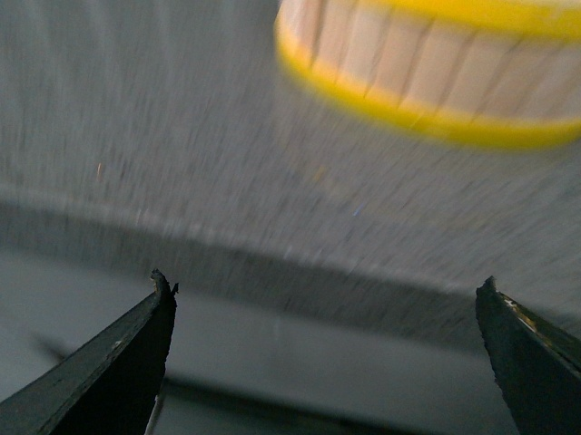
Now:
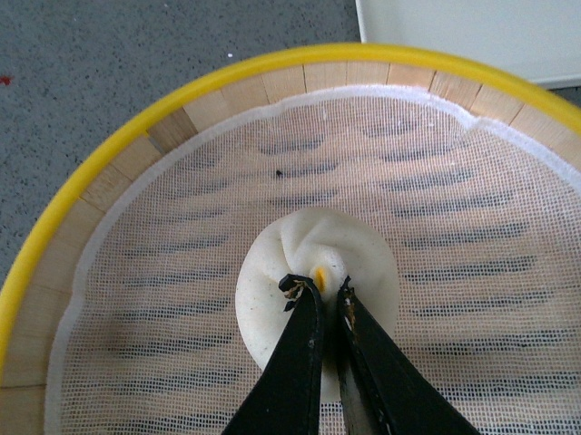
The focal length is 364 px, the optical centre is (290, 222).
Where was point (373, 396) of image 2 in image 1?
on the gripper
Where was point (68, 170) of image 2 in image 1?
out of view
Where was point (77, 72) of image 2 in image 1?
out of view
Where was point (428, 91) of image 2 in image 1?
out of view
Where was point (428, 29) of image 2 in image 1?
out of view
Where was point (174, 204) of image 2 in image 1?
out of view
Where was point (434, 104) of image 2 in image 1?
out of view
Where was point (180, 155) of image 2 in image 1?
out of view
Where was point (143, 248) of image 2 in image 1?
out of view
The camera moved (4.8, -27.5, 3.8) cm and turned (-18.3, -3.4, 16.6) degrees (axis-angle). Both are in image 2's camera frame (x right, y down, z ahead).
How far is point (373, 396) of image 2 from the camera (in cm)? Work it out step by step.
Match in image 1: it moves with the camera, so can't triangulate
Depth ≈ 6.2 cm
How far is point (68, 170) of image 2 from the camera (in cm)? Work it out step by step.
Match in image 1: out of view, so can't triangulate
Depth ≈ 21.6 cm
